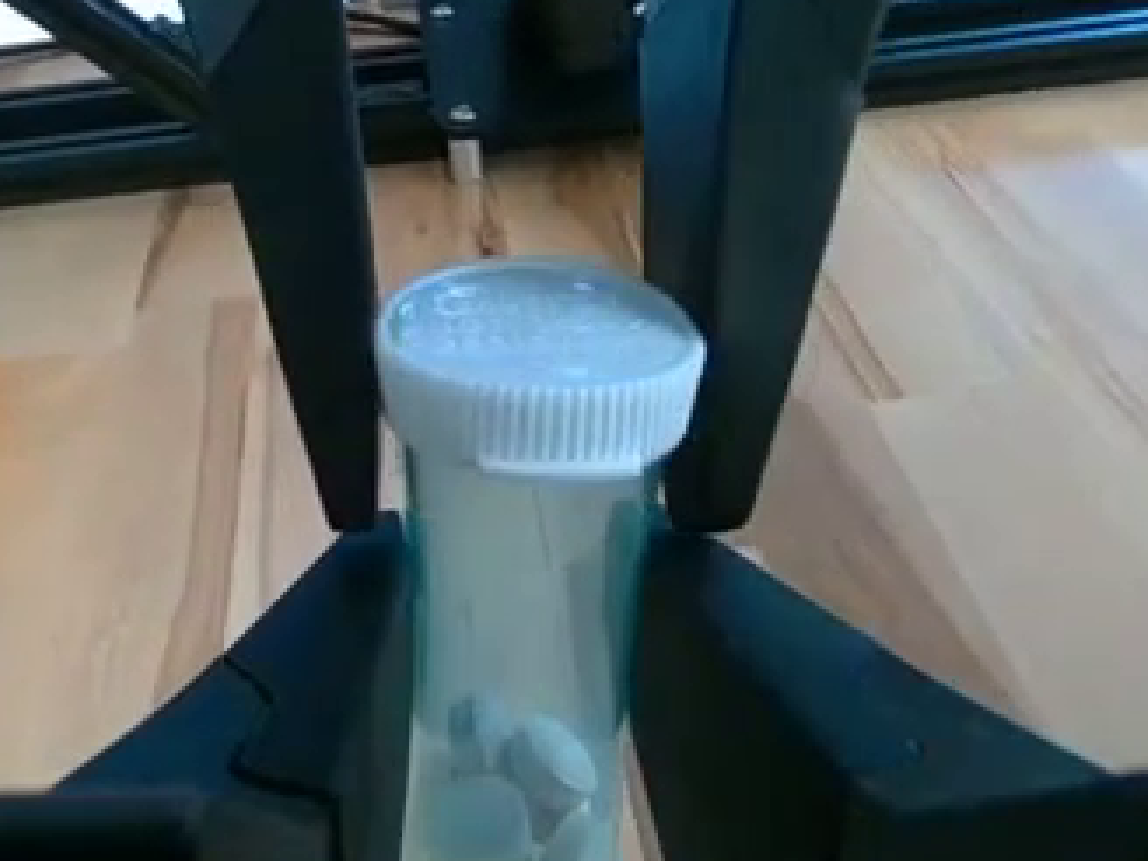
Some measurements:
Q1. Determine the physical width of the white cap at (537, 348). No need to be exact.
A1. Something like 25 mm.

Q2. how far away is the white cap at (537, 348) from the camera in this shot
No need to be exact.
A2. About 91 mm.

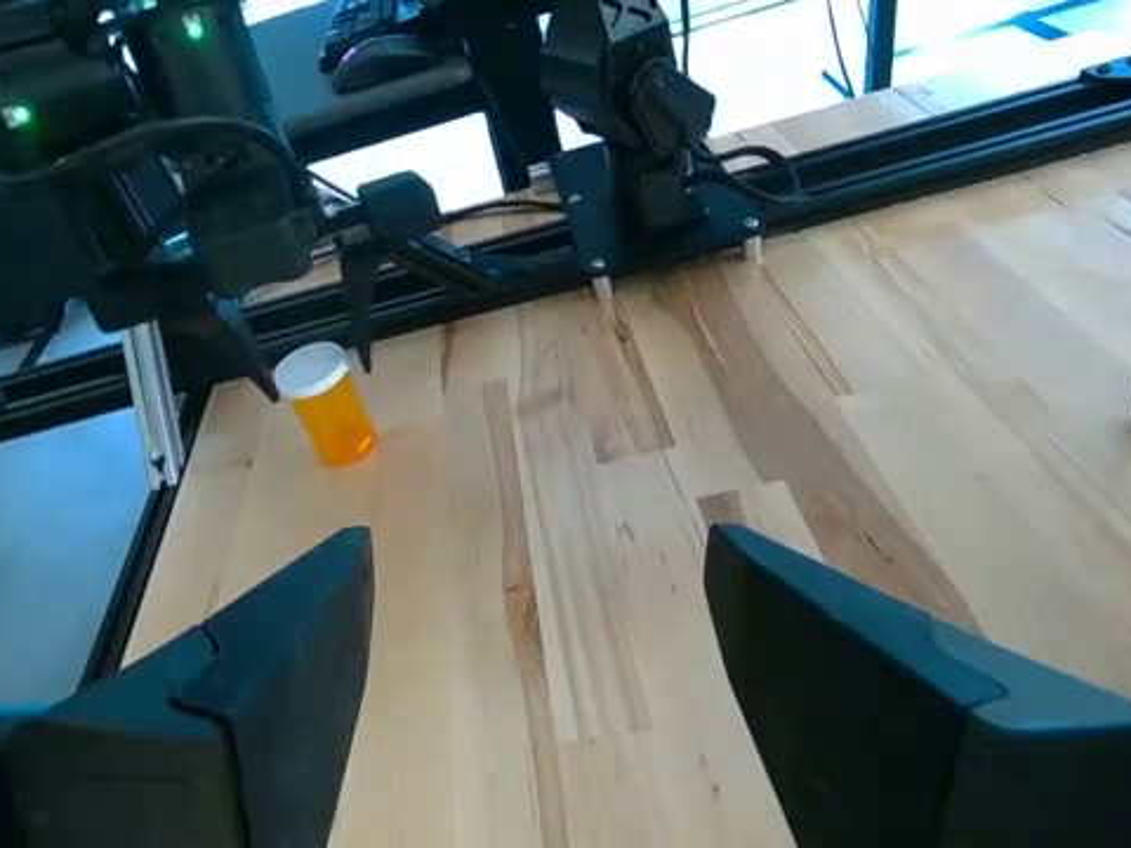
Q3. Determine the physical width of the orange bottle. No need to be exact.
A3. Something like 35 mm.

Q4. how far away is the orange bottle from the camera in this shot
No need to be exact.
A4. About 437 mm.

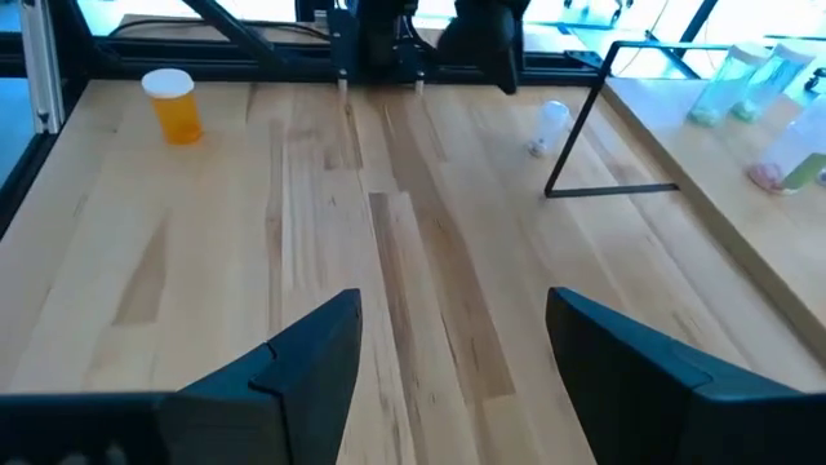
Q5. Determine the physical width of the white-capped orange bottle. No need to be exact.
A5. Something like 39 mm.

Q6. how far away is the white-capped orange bottle from the camera in this shot
No need to be exact.
A6. About 412 mm.

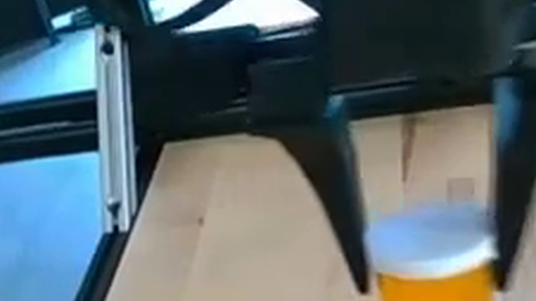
Q7. how far away is the white cap from the camera in this shot
No need to be exact.
A7. About 254 mm.

